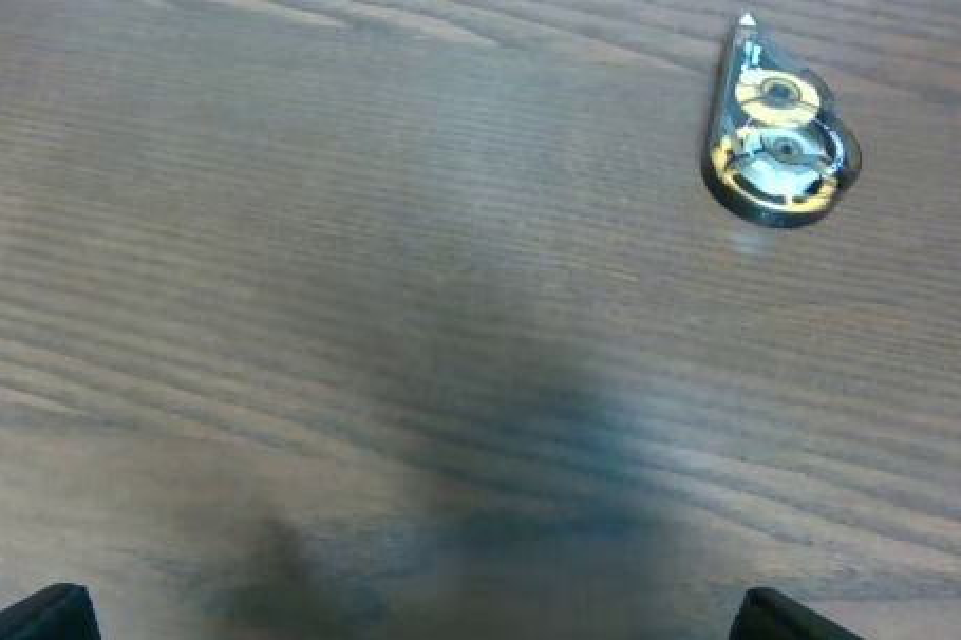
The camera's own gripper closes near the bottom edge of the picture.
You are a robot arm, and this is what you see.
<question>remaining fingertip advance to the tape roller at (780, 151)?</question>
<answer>about 6.5 in</answer>
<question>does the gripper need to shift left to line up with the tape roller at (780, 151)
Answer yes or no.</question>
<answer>no</answer>
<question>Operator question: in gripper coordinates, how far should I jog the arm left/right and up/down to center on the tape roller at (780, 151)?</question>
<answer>right: 4.9 in, up: 1.6 in</answer>
